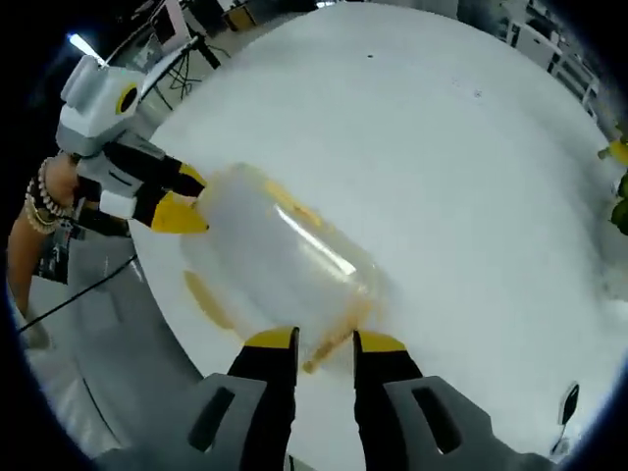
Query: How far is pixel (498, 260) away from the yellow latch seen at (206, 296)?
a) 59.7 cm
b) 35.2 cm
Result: b
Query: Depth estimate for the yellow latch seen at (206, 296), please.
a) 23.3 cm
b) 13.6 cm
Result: a
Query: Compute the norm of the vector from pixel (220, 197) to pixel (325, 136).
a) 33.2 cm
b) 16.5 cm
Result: b
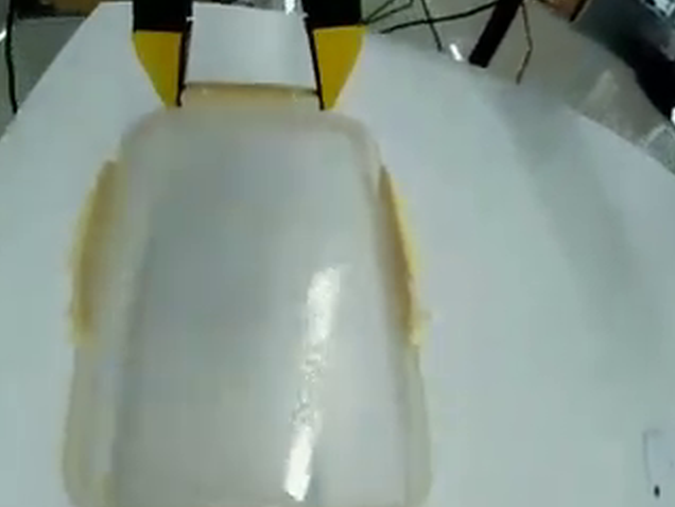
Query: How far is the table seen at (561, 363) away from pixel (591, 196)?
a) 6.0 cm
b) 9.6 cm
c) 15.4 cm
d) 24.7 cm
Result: d
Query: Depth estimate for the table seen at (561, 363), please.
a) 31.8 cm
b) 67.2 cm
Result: a
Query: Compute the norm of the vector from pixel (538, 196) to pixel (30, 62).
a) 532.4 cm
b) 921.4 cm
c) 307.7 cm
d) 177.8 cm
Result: d
